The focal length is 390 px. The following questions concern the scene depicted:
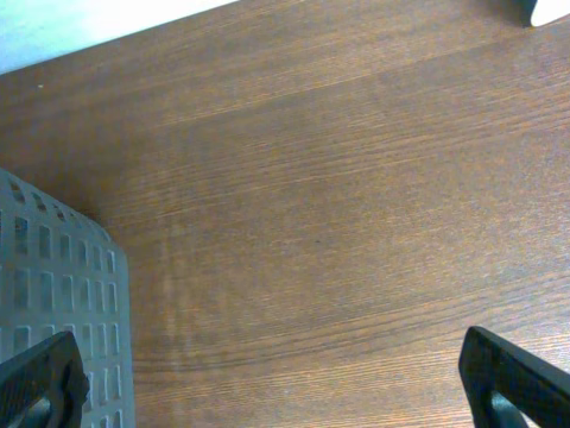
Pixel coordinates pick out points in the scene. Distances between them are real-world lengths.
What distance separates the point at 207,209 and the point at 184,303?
99 mm

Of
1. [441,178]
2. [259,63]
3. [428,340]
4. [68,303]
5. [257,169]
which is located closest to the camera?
[68,303]

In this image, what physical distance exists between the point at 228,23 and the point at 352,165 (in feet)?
0.785

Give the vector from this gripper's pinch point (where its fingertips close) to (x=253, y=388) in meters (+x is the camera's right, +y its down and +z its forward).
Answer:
(-0.025, 0.128, 0.261)

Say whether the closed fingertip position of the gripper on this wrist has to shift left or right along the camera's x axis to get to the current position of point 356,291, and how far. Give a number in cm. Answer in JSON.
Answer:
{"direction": "right", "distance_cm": 7.1}

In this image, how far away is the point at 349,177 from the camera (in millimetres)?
391

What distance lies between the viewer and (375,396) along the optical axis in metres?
0.338

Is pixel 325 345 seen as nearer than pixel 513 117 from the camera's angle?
Yes

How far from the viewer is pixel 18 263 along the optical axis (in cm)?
23.3

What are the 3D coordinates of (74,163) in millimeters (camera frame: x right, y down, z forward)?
(-253, -61, 453)

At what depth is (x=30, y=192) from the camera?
264 mm

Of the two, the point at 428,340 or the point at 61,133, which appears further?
the point at 61,133

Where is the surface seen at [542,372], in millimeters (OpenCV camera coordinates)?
(49, 30, 75)

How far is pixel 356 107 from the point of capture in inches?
16.12

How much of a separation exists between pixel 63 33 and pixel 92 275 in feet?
1.122

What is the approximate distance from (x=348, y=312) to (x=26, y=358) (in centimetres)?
31.1

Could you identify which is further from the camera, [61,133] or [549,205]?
[61,133]

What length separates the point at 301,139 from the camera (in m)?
0.411

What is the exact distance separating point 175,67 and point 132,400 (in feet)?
1.220

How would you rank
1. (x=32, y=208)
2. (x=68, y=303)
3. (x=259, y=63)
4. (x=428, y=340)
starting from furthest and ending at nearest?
(x=259, y=63), (x=428, y=340), (x=68, y=303), (x=32, y=208)

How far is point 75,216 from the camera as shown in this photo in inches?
12.65

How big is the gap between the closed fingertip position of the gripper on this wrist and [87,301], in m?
0.264

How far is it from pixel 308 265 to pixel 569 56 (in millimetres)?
329

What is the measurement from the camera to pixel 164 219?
1.358ft

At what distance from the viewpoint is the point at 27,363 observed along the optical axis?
7.4 cm

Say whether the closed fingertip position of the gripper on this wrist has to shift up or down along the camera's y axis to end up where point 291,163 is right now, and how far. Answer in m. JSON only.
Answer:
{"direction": "up", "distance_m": 0.087}

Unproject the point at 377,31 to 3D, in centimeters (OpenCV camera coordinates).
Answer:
(10.2, -20.1, 42.7)
